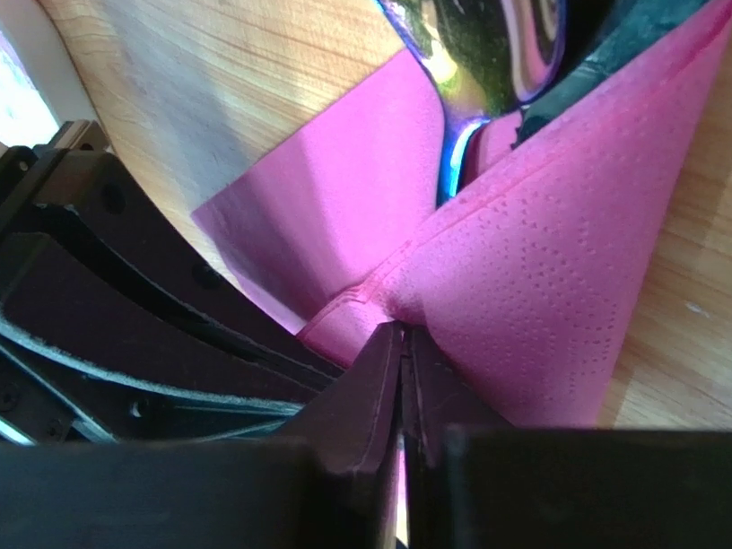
**Question:** Which one is more distant from the lens: the spot at pixel <122, 184> or the utensils @ <485, 14>?
Options: the spot at pixel <122, 184> | the utensils @ <485, 14>
**Answer:** the spot at pixel <122, 184>

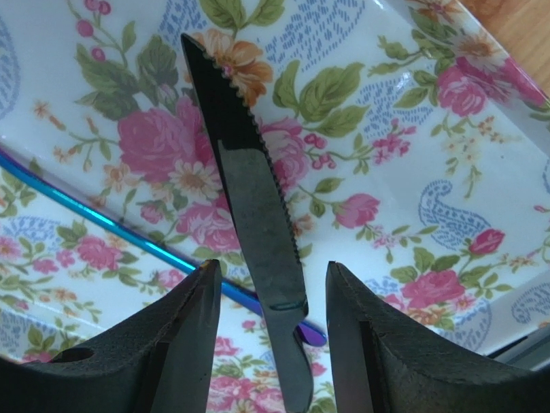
**Question:** Which one is more distant from the lens: the spot at pixel <29, 26> or the black knife @ <259, 215>?
Options: the spot at pixel <29, 26> | the black knife @ <259, 215>
**Answer:** the black knife @ <259, 215>

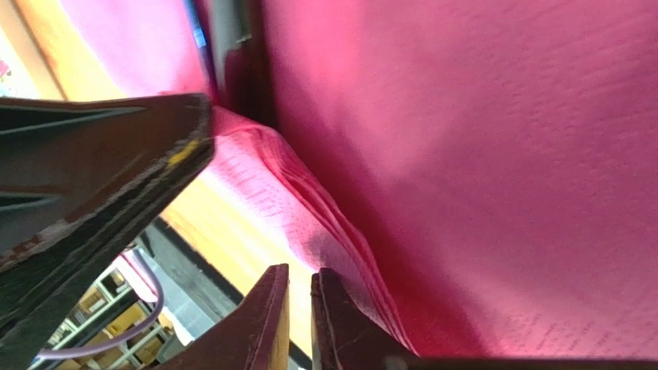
**Question:** Which one is more distant from the lens: the spot at pixel <129, 137> or the napkin @ <540, 145>?
Options: the spot at pixel <129, 137> | the napkin @ <540, 145>
**Answer:** the spot at pixel <129, 137>

